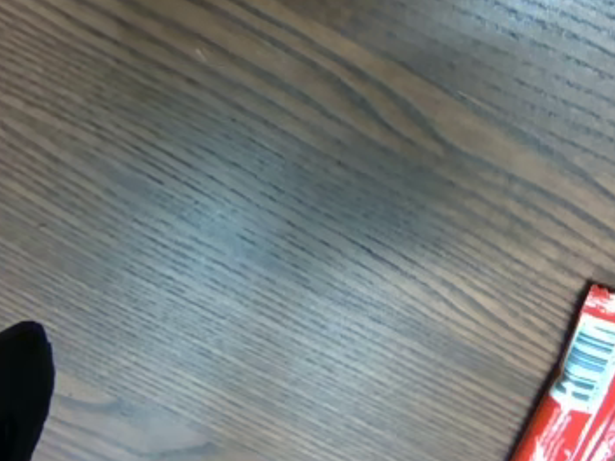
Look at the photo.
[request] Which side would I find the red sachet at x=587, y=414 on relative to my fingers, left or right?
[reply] From what I can see, right.
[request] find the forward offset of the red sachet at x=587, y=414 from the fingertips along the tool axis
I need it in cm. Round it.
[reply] 6 cm more.
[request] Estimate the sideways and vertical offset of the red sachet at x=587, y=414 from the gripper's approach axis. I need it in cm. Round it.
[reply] Shift 9 cm to the right and 9 cm down.
